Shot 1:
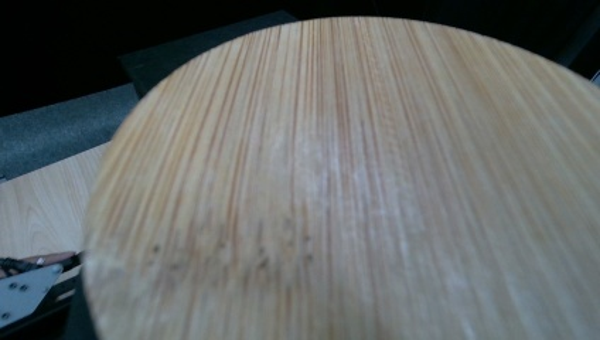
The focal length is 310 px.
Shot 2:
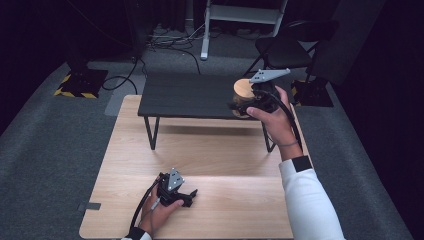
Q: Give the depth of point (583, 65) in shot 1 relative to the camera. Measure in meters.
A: approx. 1.93 metres
